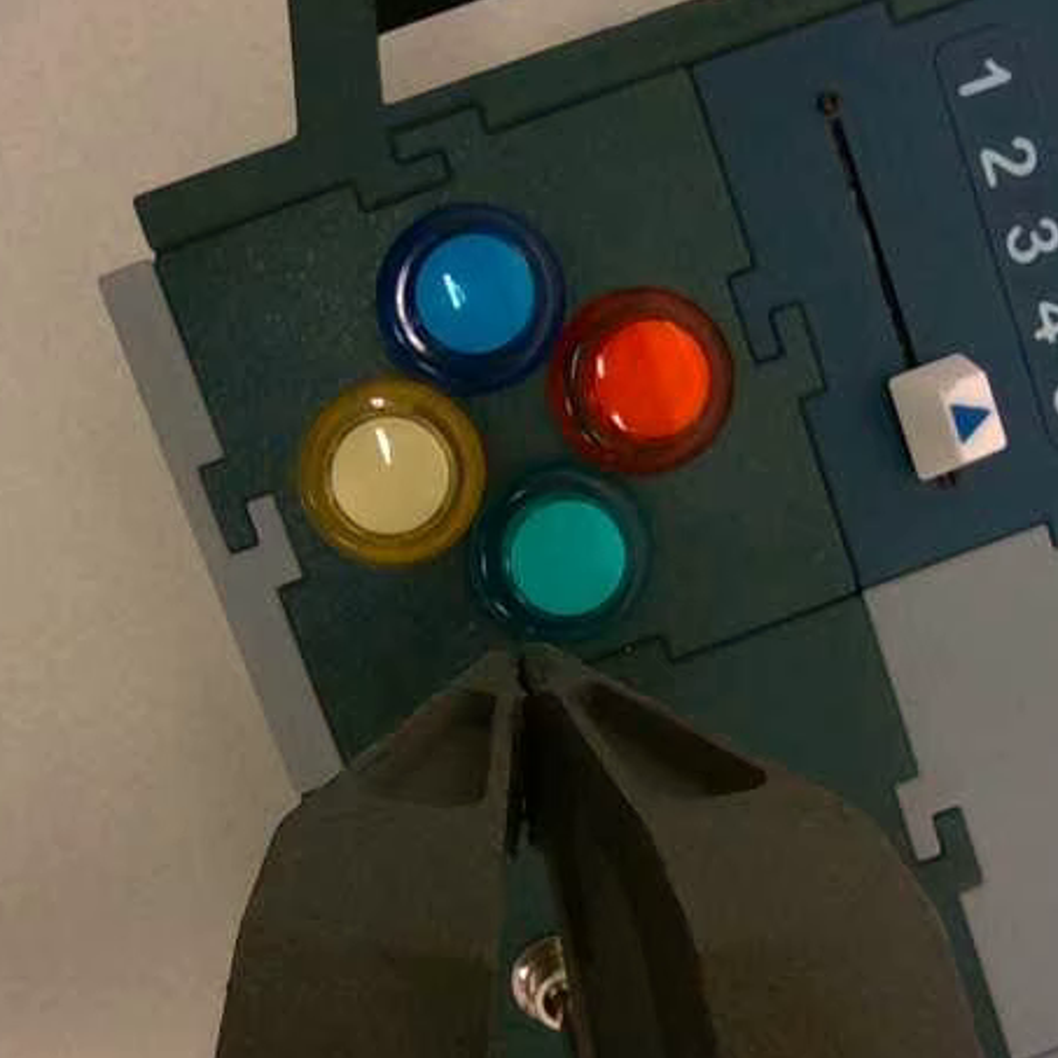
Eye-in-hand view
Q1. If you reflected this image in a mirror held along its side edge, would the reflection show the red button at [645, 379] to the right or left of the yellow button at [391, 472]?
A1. left

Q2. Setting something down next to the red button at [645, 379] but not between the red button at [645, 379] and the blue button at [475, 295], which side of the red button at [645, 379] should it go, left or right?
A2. right

